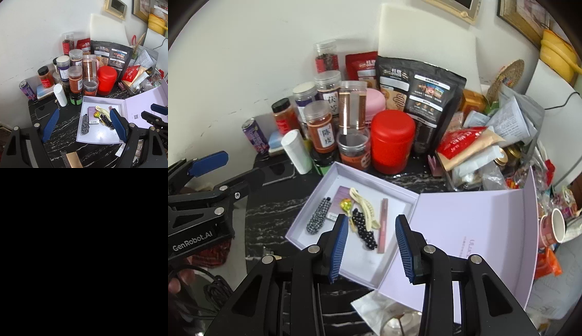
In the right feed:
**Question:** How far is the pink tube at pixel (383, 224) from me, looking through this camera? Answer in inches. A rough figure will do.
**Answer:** 14 inches

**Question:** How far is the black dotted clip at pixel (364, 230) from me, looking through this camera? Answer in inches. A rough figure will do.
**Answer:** 13 inches

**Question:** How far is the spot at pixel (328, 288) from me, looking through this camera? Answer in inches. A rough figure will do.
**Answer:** 11 inches

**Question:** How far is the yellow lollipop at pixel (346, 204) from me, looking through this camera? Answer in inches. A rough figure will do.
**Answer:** 14 inches

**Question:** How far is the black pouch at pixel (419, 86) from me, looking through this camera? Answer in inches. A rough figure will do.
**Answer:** 12 inches

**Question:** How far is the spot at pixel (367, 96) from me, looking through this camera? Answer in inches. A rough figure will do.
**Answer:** 14 inches

